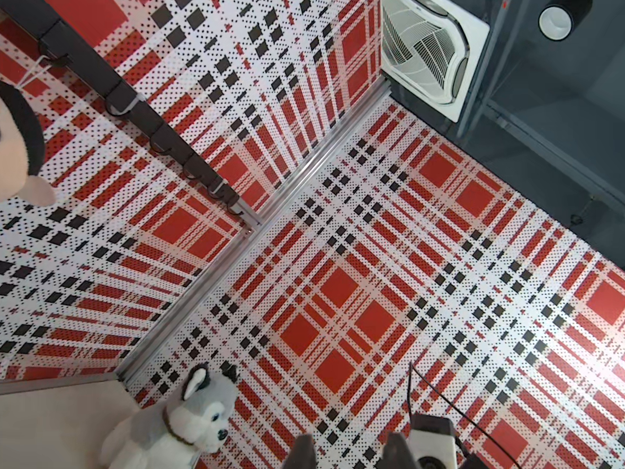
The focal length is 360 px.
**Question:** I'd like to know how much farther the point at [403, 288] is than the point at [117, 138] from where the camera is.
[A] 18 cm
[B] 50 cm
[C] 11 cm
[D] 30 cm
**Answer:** [D]

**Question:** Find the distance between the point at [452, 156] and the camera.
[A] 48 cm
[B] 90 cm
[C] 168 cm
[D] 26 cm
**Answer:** [B]

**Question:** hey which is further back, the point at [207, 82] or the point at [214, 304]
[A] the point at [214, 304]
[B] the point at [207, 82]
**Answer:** [A]

